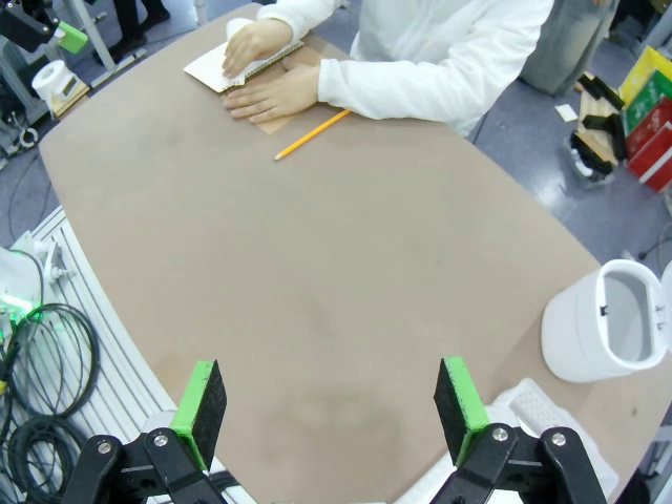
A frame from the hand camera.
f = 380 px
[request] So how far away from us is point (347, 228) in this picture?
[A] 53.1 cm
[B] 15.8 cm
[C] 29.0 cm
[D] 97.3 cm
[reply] A
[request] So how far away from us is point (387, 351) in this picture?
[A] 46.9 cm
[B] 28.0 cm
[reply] A
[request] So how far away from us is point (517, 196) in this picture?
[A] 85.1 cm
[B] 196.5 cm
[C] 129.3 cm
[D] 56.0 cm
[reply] D
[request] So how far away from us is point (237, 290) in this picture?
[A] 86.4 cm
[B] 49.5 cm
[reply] B
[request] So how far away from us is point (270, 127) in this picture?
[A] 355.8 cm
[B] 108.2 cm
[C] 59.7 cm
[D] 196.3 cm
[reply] C
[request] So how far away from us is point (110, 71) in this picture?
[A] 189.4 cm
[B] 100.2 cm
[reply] A
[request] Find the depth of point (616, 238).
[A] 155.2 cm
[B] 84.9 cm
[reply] A
